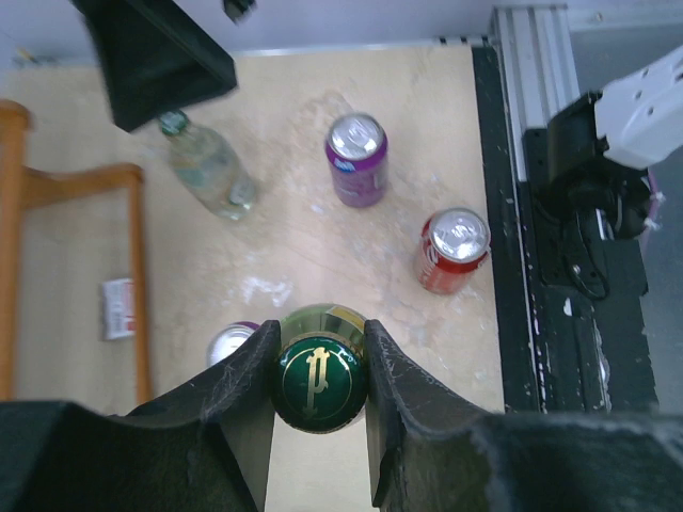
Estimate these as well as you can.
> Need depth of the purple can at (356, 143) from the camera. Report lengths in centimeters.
Its depth is about 41cm.
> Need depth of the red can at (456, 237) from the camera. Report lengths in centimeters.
Its depth is about 37cm.
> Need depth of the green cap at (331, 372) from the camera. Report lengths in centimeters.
Its depth is about 9cm.
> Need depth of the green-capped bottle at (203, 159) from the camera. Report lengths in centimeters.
Its depth is about 40cm.
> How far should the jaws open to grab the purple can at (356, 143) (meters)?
That'd be about 0.06m.
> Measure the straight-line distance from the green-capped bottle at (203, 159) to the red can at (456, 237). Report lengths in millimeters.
About 252mm.
